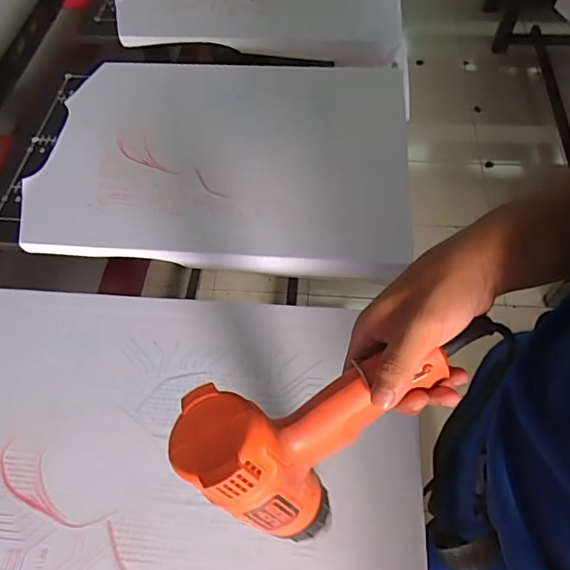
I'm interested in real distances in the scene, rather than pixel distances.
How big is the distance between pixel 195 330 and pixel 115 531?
0.731 feet

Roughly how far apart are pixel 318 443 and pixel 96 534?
28.0 centimetres

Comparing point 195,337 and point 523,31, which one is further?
point 523,31

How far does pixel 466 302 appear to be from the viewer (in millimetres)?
316

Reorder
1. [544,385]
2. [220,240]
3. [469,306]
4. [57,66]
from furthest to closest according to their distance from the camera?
[57,66]
[220,240]
[544,385]
[469,306]

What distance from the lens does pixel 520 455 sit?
0.355m

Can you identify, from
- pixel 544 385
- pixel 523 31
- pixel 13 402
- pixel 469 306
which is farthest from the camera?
pixel 523 31

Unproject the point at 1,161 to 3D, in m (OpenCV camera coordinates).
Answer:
(-0.463, -0.203, 0.830)

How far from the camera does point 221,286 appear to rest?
0.936 meters

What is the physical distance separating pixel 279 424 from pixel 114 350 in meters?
0.319

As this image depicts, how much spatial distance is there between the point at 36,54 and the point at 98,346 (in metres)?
0.656

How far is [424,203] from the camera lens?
212.0cm

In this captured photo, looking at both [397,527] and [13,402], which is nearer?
[397,527]

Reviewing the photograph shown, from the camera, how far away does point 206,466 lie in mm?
299

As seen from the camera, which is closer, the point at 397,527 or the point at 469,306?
the point at 469,306

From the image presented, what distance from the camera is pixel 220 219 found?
679 millimetres

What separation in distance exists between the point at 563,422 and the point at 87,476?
0.435 meters

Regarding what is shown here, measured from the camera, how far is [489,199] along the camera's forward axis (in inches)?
85.71

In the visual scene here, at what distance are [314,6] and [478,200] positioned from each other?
1.219 metres

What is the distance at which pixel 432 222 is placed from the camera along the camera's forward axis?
2.148m

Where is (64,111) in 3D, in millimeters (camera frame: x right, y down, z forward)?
(-364, -286, 839)

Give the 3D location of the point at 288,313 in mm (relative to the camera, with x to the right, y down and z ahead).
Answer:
(4, 35, 608)

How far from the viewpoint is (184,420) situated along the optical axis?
1.058ft
